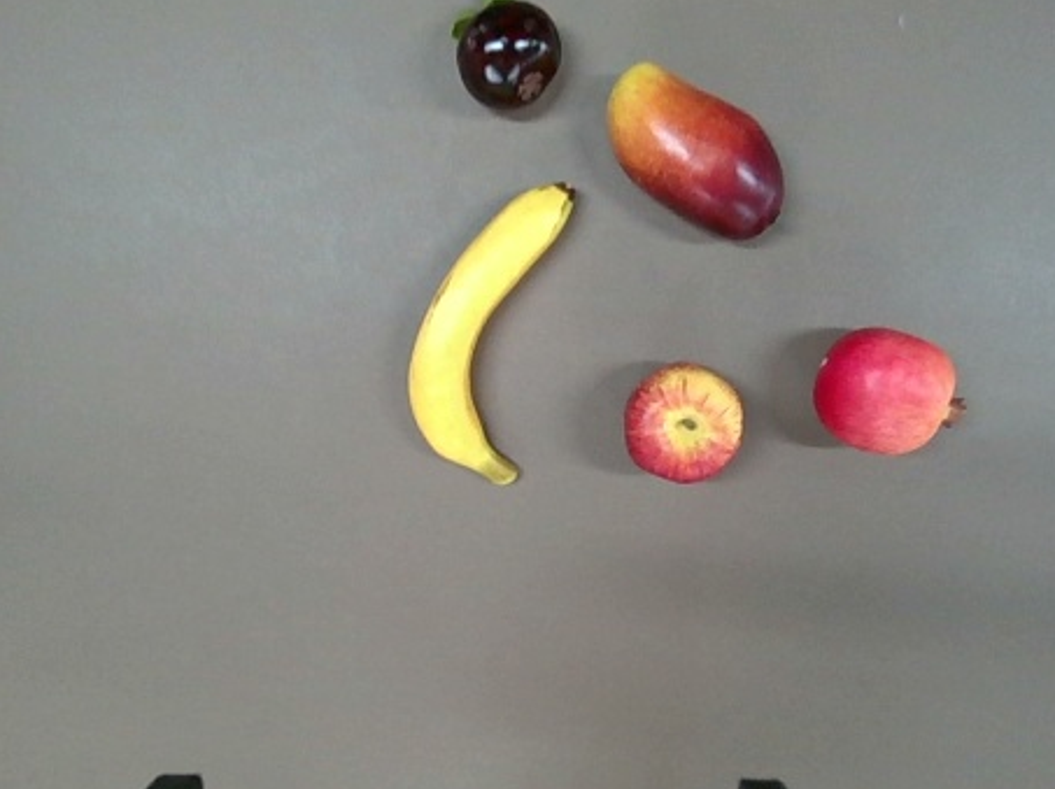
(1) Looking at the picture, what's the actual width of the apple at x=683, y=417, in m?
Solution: Somewhere near 0.068 m.
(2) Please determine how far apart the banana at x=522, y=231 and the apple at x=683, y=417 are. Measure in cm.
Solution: I get 14.7 cm.
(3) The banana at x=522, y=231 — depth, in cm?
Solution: Somewhere near 54.1 cm.
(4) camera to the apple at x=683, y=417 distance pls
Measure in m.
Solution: Looks like 0.529 m.
